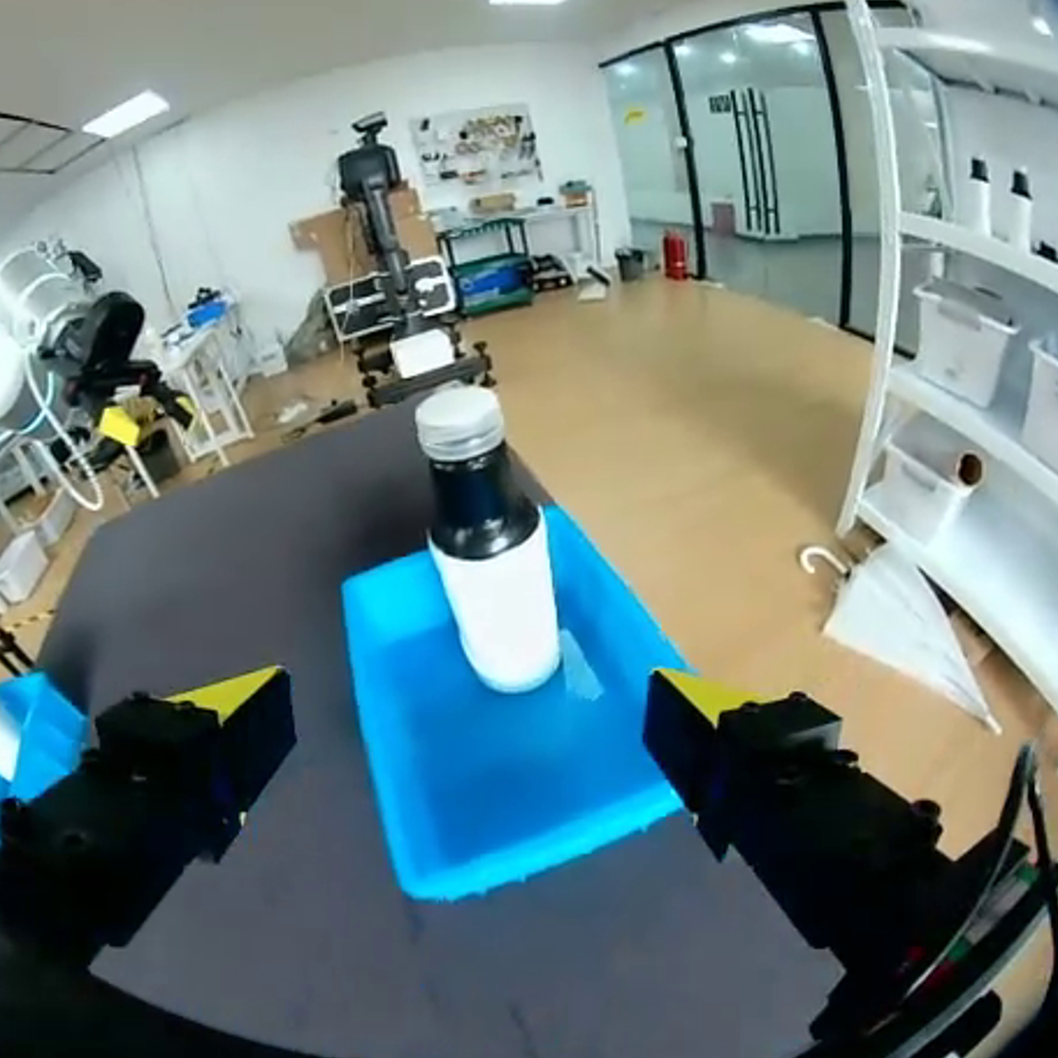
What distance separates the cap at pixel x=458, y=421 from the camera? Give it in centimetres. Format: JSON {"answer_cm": 21.7}
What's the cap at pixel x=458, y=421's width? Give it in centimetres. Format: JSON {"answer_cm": 3.8}
